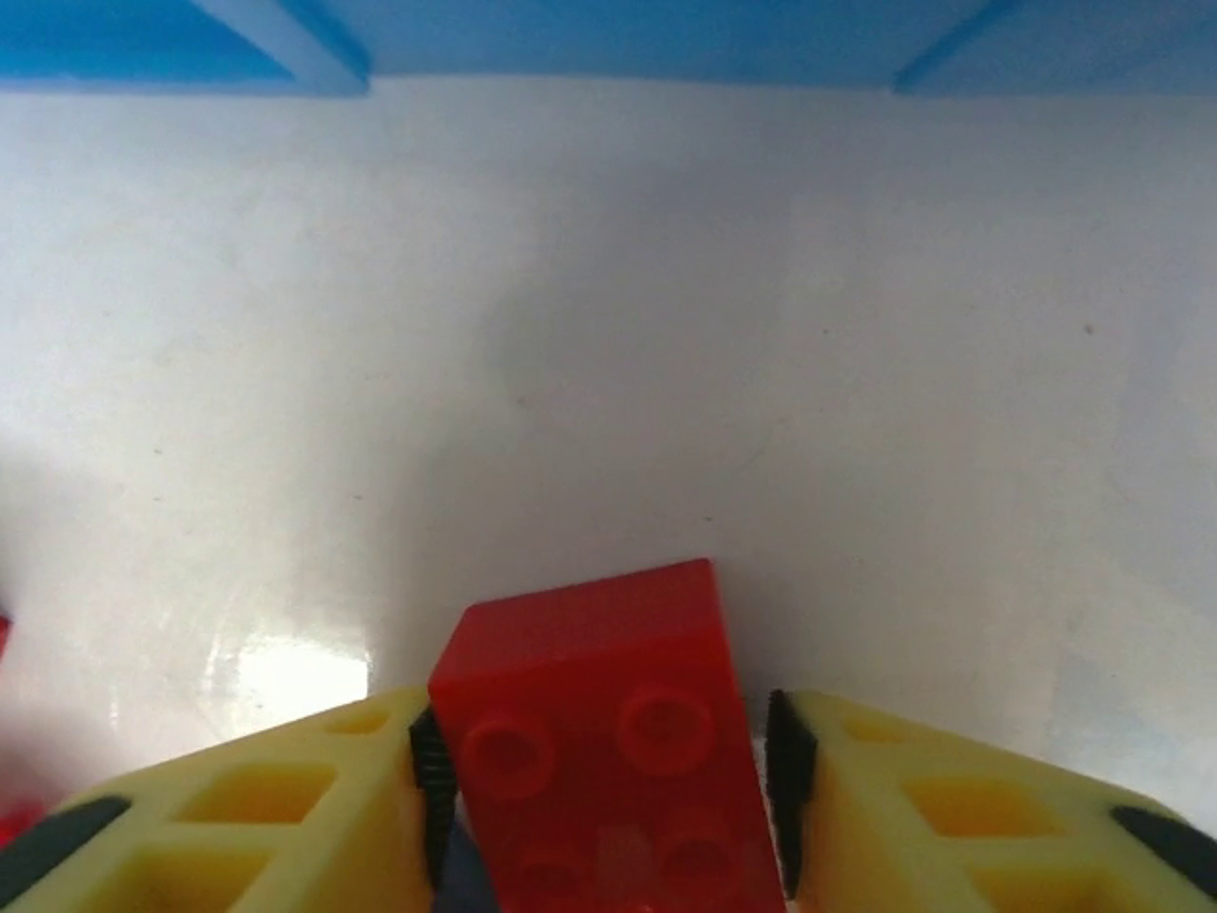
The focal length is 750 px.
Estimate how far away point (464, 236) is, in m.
0.08
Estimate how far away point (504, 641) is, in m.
0.08
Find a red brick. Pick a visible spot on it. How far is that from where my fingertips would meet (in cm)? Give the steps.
Where the fingertips would meet: pixel (615, 723), depth ≈ 9.4 cm
Red brick: pixel (592, 674), depth ≈ 7.3 cm
Ahead = object depth - fingertip depth = 7.3 - 9.4 = -2.1 cm
Right of the fingertips ≈ -0.3 cm
Down from the fingertips ≈ -1.2 cm
Distance = √(ahead² + right² + down²) = √((-2.1)² + (-0.3)² + (-1.2)²) = 2.4 cm
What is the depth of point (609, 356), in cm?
8.6
